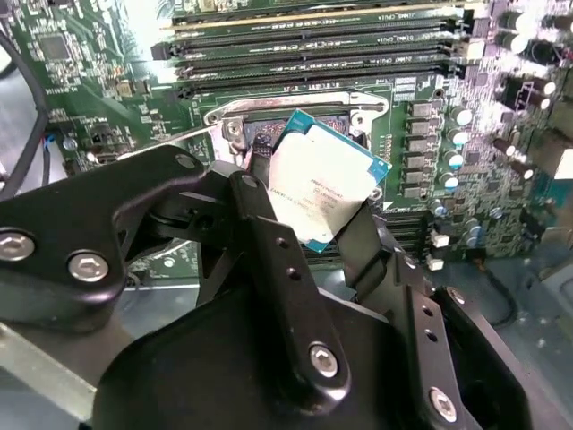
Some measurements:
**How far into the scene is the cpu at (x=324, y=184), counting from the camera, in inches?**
5.6 in

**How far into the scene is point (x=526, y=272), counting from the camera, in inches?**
9.5 in

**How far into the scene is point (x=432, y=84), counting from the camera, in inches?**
7.5 in

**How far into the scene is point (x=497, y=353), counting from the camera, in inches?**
3.6 in

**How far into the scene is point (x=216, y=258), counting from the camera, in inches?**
4.3 in

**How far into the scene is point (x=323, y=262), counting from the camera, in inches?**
10.0 in

